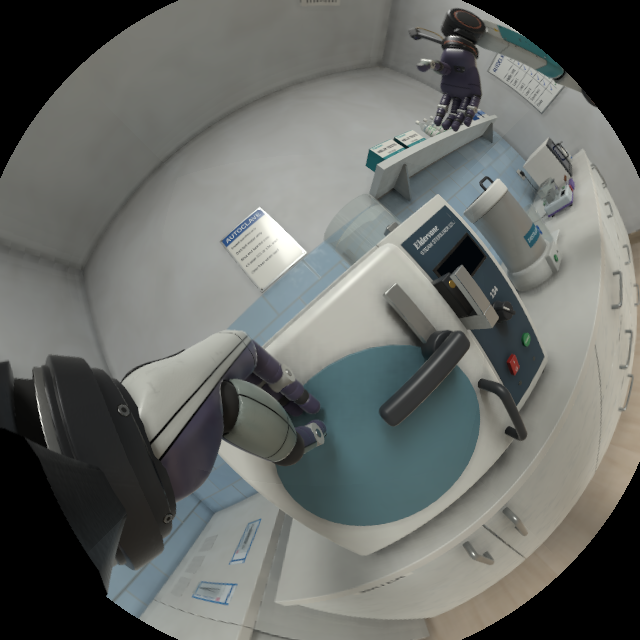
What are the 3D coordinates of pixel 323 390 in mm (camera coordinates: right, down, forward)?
(3, 63, 181)

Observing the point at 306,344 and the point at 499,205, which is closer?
the point at 306,344

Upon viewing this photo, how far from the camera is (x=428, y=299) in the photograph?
0.620 feet

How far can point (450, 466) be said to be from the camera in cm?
16.7

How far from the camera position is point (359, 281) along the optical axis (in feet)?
0.633

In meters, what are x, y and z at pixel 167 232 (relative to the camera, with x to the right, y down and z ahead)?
(-0.764, -0.438, 0.799)

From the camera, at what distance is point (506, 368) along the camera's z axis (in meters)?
0.220

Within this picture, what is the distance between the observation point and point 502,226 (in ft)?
1.275

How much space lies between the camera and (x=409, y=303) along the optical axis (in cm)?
17.4

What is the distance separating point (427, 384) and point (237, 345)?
13.2 cm

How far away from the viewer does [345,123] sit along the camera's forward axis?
81.8 centimetres

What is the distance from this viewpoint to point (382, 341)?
188 mm

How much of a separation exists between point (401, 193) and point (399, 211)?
3.95 inches

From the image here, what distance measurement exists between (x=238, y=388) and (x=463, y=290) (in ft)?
0.651

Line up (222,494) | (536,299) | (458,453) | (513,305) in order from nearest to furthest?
(458,453) < (513,305) < (536,299) < (222,494)

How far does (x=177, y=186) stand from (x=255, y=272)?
801mm

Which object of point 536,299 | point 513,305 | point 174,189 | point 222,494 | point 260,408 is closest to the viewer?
point 260,408

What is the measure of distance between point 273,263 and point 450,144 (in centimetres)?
111.8

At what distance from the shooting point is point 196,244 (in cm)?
78.4

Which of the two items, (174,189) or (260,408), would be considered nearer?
(260,408)

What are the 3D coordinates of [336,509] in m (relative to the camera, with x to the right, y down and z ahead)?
(0.018, 0.212, 0.169)

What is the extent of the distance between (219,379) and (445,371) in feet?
0.492

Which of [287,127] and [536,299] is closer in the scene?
[536,299]
